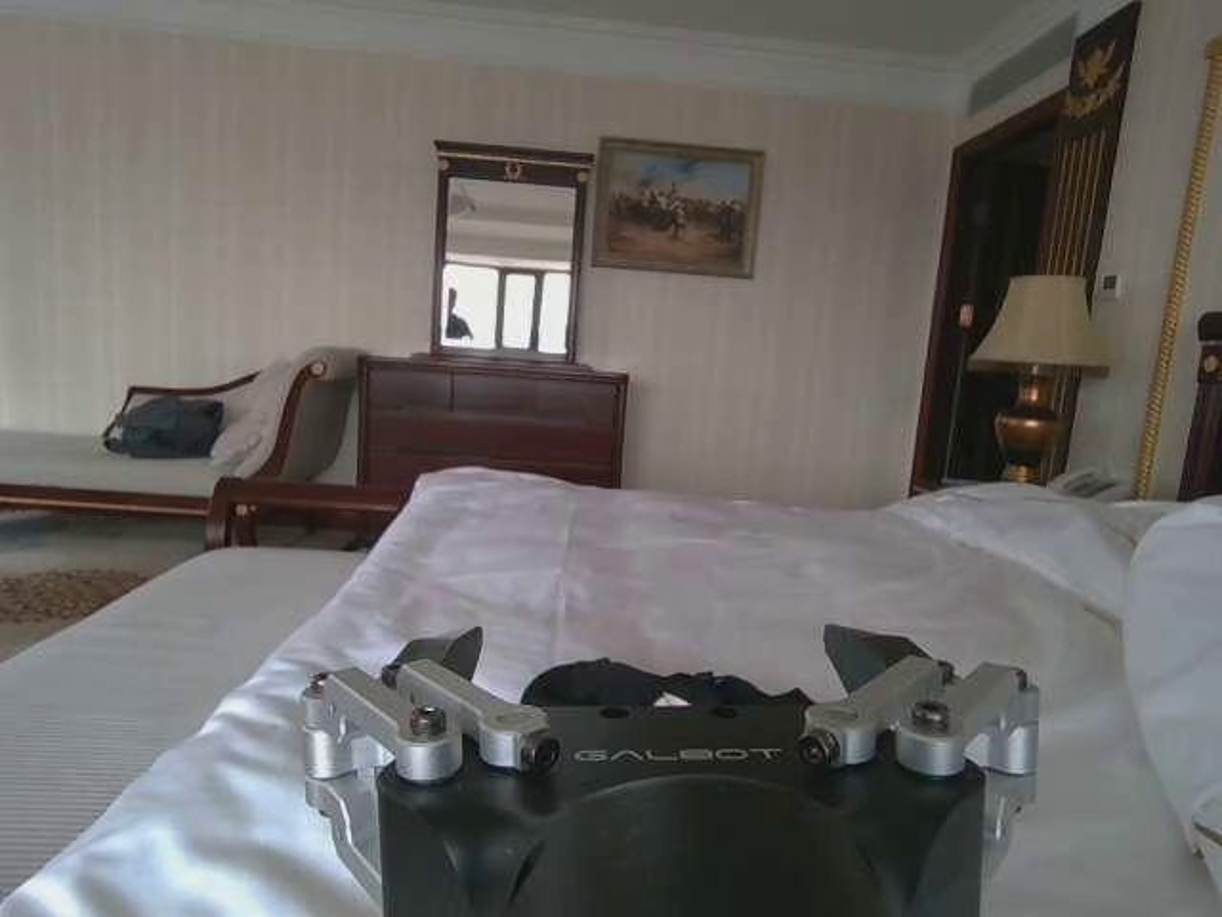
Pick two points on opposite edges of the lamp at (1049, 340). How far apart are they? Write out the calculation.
True span ~ 58.8 cm
Edge pixels: (998, 439), (1082, 278)
Apparent span = sqrt((1082 - 998)**2 + (439 - 278)**2) = 182 px
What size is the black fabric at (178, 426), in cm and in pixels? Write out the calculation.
True span ~ 49.8 cm
Edge pixels: (109, 426), (220, 426)
Apparent span = 220 - 109 = 111 px
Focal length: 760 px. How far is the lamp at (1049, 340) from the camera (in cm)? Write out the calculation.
Distance from the camera = focal length * true span / apparent span = 760 * 58.8 / 182 = 245.5 cm
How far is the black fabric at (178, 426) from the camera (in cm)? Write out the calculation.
Distance from the camera = focal length * true span / apparent span = 760 * 49.8 / 111 = 341.0 cm
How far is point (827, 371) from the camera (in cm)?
385.6
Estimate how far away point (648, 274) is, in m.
3.727
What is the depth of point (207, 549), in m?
1.725
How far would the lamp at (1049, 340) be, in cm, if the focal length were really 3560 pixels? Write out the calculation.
Distance from the camera = focal length * true span / apparent span = 3560 * 58.8 / 182 = 1150.2 cm
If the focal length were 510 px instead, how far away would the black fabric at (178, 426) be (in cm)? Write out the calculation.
Distance from the camera = focal length * true span / apparent span = 510 * 49.8 / 111 = 228.8 cm
